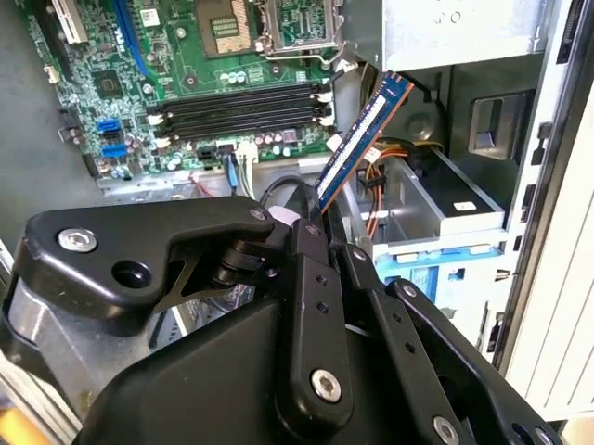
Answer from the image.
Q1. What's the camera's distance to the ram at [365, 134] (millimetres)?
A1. 135 mm.

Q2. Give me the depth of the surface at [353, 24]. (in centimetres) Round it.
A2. It's about 25 cm away.

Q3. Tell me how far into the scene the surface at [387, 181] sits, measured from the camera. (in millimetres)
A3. Roughly 363 mm.

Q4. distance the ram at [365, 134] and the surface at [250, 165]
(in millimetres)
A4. That's roughly 201 mm.

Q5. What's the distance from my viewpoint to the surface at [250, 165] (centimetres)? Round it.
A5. The depth is 32 cm.

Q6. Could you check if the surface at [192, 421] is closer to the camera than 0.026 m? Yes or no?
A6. no

